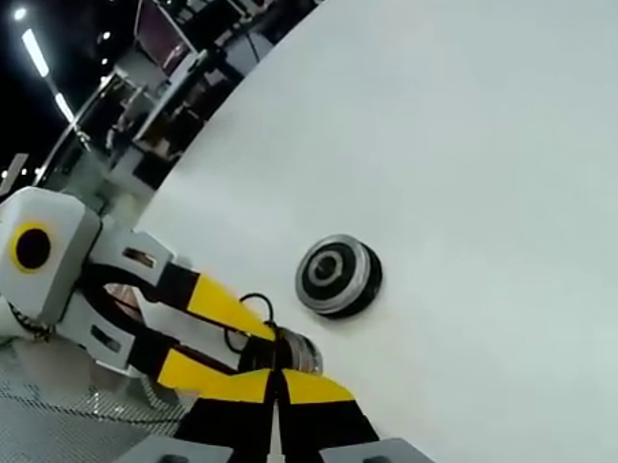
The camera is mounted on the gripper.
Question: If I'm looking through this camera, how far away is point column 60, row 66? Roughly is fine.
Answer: 238 cm.

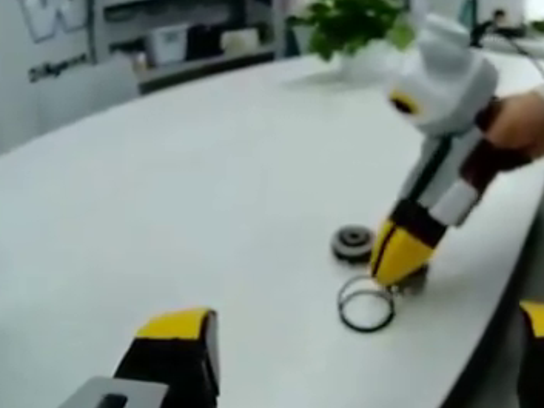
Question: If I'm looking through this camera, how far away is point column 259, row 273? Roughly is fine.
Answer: 31 cm.

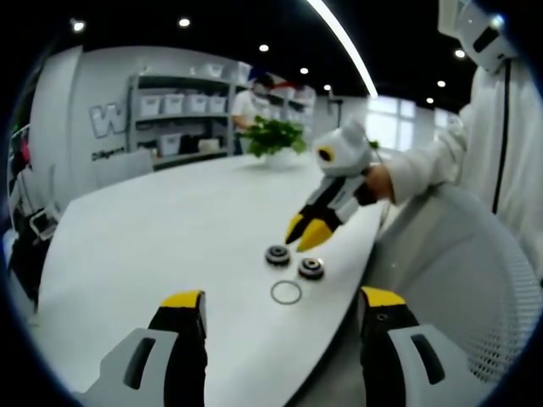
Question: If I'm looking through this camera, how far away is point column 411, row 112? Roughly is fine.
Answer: 336 cm.

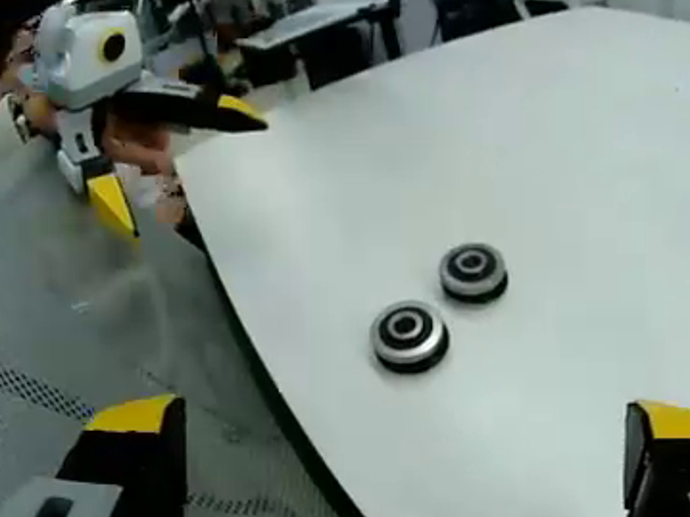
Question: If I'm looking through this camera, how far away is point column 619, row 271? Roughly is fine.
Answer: 23 cm.

